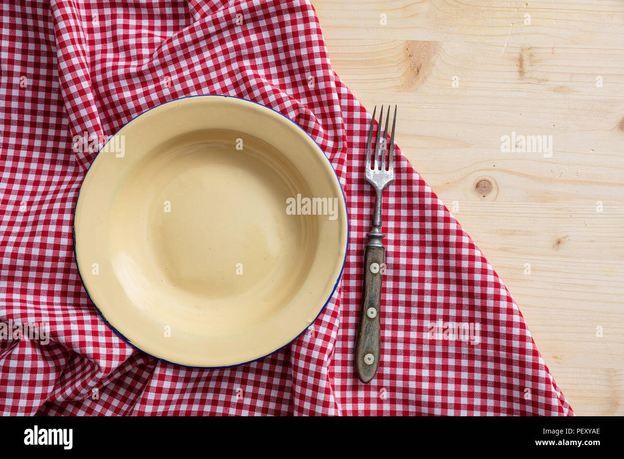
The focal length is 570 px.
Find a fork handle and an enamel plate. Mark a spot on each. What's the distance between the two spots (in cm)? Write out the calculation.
Fork handle: pixel (369, 317), depth ≈ 42.0 cm
Enamel plate: pixel (210, 230), depth ≈ 42.2 cm
Offset across the image ≈ 13.3 cm
Depth offset = 42.2 − 42.0 = 0.2 cm
Distance = √(offset across the image² + depth offset²) = √(13.3² + 0.2²) = 13.3 cm
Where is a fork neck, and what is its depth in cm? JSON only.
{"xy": [376, 223], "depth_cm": 42.3}
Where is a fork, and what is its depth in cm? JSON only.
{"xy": [375, 253], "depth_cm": 42.0}
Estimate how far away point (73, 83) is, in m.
0.423
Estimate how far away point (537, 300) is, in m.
0.454
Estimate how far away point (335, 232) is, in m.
0.398
